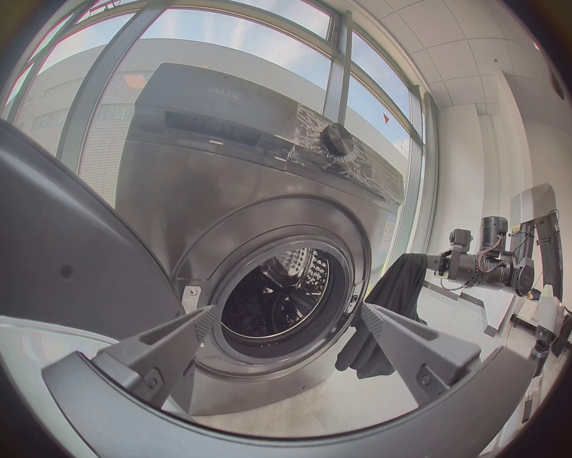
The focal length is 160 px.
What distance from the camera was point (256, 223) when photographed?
22.1 cm

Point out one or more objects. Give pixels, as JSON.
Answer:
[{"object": "garment", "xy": [398, 284]}, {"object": "drum", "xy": [280, 293]}]

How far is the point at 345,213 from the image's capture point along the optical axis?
29.2 cm

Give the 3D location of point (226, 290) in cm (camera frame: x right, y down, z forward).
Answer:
(-9.0, 9.5, 21.8)

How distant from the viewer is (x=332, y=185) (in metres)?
0.257

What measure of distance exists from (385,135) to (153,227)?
1899 mm

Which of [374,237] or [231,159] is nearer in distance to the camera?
[231,159]

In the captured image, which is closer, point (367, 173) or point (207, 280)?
point (207, 280)

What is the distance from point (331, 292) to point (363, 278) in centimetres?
9.4

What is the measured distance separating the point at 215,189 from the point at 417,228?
2287mm

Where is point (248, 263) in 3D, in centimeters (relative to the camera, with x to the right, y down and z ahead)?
(-5.5, 5.2, 22.5)

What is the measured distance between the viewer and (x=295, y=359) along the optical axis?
0.332m

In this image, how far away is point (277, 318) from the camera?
0.429 metres

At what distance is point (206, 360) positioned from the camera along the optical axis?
227 millimetres

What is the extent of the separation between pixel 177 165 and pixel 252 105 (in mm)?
125

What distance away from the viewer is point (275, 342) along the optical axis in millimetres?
363

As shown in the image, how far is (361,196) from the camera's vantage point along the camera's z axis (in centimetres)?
29.8

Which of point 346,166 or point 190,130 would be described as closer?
point 190,130
